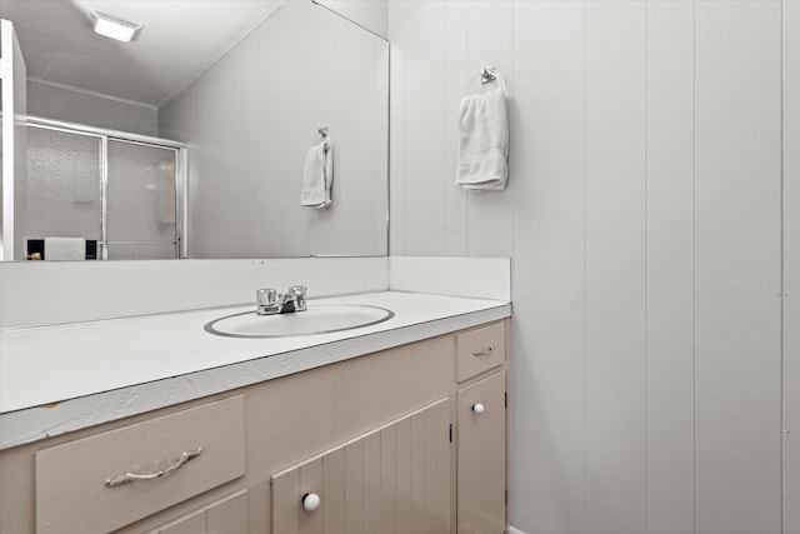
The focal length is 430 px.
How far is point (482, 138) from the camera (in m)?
1.405
